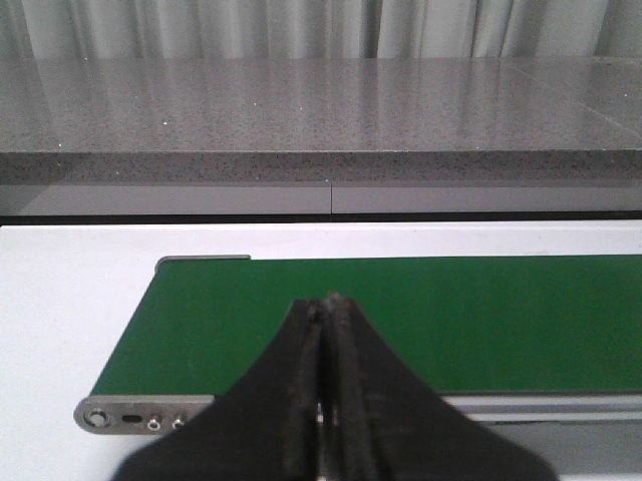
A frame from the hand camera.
From where this photo was taken, how far away is pixel (116,290)? Roughly is fine.
The camera is 497mm from pixel (116,290).
Report the point-to-point distance between pixel (284,356) and pixel (94,320). Roughly is fine.
Roughly 426mm.
farther from camera: pixel (94,320) or pixel (424,234)?
It's pixel (424,234).
Between pixel (308,121) and pixel (284,356), which is further from where the shot was taken?
The farther one is pixel (308,121).
i need the depth for pixel (139,212)
Roughly is fine.
645mm.
